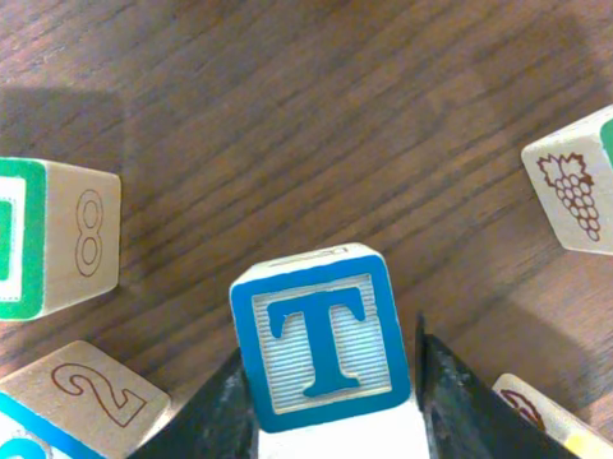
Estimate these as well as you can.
[request] Should the gripper move to the right or to the left in order to pull away from the pale block near column 22, row 214?
[reply] Right.
[request] The blue-edged block near column 312, row 298 is fixed in place; which horizontal direction should the pale block near column 22, row 214 be shifted to reach it?
[reply] Right.
[request] Given the blue-edged block near column 312, row 298, is the pale block near column 22, row 214 down or up from it in the picture?
[reply] Up.
